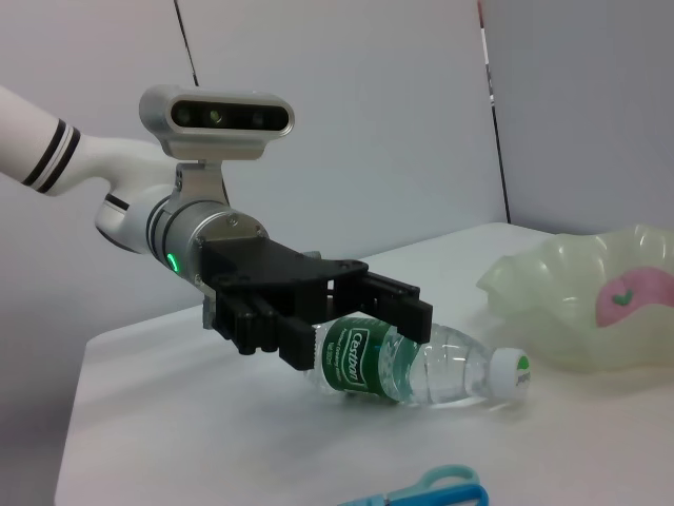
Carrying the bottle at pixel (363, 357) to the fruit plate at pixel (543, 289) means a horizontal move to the right in the frame.
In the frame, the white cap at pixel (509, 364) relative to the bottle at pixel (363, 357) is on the right.
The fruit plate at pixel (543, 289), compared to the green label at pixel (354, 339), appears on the right side in the image.
